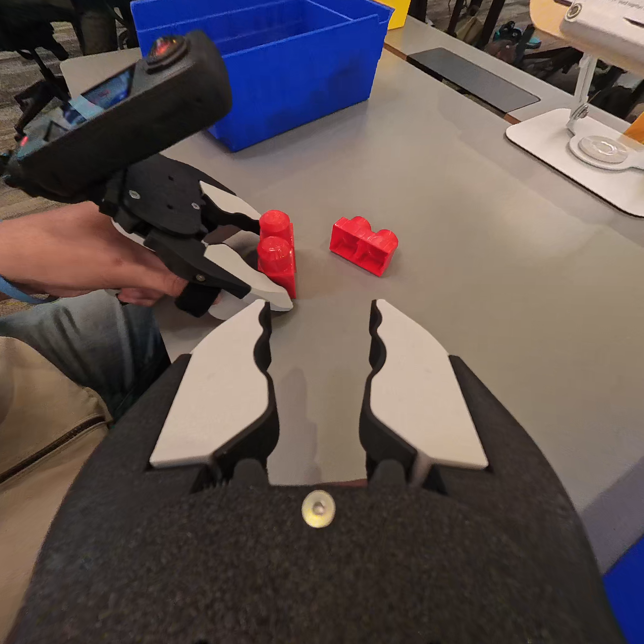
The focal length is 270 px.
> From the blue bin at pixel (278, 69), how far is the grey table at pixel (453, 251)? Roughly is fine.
Around 0.30 metres.
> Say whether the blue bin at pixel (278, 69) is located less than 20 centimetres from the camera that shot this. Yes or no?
no
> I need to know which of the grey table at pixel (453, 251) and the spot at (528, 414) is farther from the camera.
The grey table at pixel (453, 251), I'd say.
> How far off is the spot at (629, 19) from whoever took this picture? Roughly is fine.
The depth is 0.27 metres.
